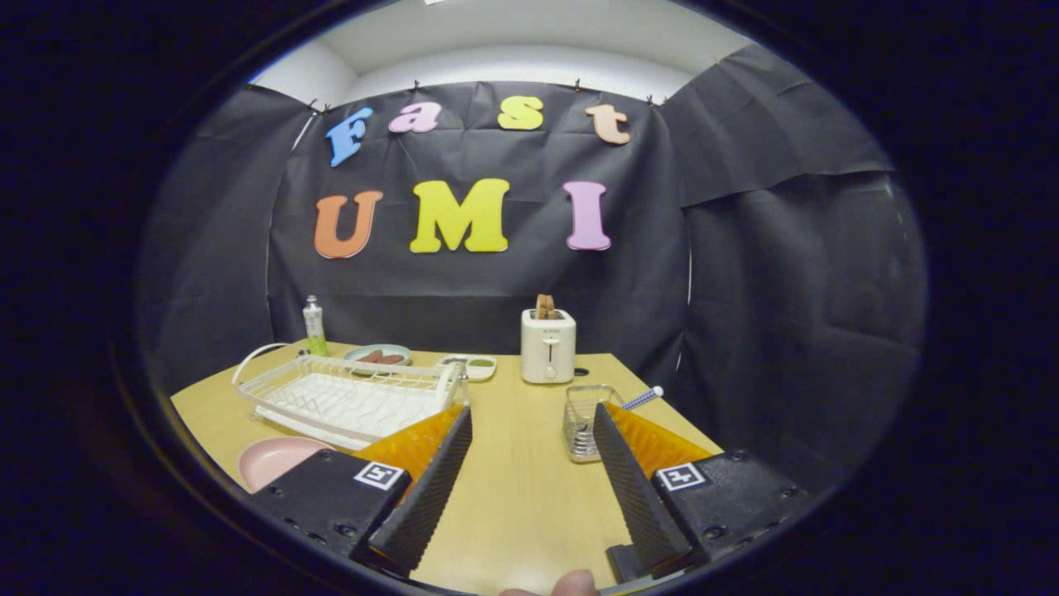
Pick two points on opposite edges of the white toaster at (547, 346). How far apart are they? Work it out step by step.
Real size: about 12.1 cm
Endpoints: (521, 346), (575, 346)
Apparent size = 575 - 521 = 54 px
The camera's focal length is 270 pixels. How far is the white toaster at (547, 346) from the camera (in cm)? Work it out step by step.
Distance from the camera = focal length * real size / apparent size = 270 * 12.1 / 54 = 60.5 cm
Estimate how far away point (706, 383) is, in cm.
82.2
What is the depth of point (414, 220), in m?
0.85
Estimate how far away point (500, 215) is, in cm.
90.4
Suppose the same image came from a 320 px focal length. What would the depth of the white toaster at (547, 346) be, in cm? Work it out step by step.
Distance from the camera = focal length * real size / apparent size = 320 * 12.1 / 54 = 71.7 cm
